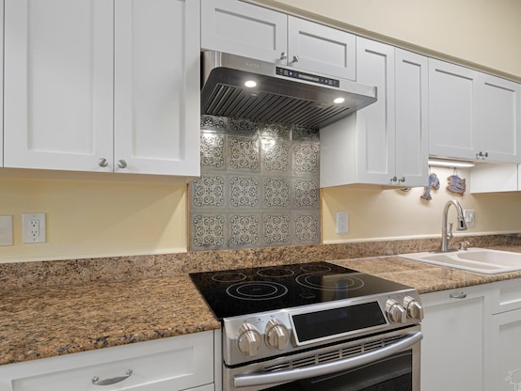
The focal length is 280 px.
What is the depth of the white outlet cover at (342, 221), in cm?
179.2
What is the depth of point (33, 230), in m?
1.20
